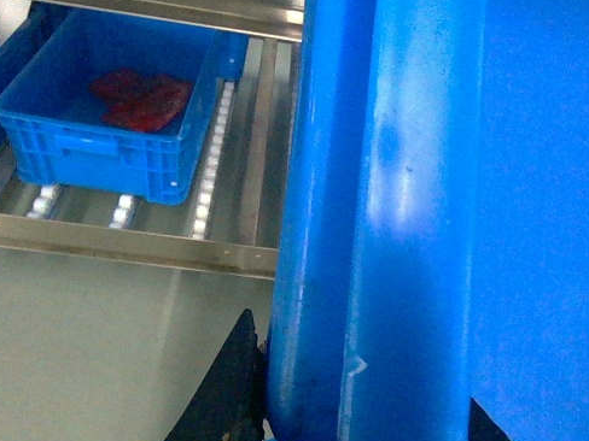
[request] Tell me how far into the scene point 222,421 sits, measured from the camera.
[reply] Somewhere near 67 millimetres.
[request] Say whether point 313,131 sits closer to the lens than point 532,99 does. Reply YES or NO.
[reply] YES
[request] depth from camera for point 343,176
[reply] Looks like 75 millimetres.
